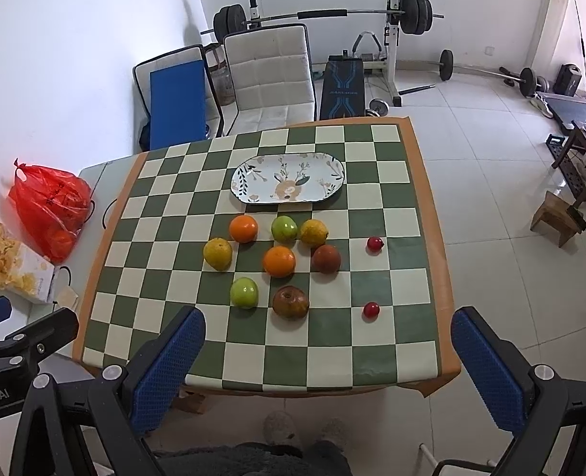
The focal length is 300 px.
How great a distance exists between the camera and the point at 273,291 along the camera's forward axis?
0.59 meters

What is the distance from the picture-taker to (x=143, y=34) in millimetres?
1218

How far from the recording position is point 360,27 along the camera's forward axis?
6.267 ft

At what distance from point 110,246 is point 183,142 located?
0.74m

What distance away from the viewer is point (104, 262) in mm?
701

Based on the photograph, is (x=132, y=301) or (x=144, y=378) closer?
(x=144, y=378)

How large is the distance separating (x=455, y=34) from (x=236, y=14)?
6.075ft

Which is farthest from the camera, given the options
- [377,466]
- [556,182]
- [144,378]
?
[556,182]

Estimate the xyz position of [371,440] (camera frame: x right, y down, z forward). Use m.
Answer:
(0.285, 0.820, 0.956)

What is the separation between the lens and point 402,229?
613 mm

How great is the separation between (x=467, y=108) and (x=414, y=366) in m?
2.21

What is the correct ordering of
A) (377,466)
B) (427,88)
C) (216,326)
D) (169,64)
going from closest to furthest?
1. (216,326)
2. (377,466)
3. (169,64)
4. (427,88)

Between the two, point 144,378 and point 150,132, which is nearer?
point 144,378

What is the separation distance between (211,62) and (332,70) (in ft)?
3.24

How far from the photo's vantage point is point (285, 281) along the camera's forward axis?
598 mm

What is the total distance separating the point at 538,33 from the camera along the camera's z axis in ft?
4.93

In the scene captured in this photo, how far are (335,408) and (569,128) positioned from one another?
8.860 ft

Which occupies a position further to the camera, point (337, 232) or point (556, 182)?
point (556, 182)

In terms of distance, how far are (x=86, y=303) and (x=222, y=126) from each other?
112.8 cm

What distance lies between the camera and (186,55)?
46.42 inches

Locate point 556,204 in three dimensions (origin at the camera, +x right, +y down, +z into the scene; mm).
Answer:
(1400, -162, 1104)

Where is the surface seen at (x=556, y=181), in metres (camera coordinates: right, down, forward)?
(1.796, -0.371, 1.402)

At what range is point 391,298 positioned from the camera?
541mm
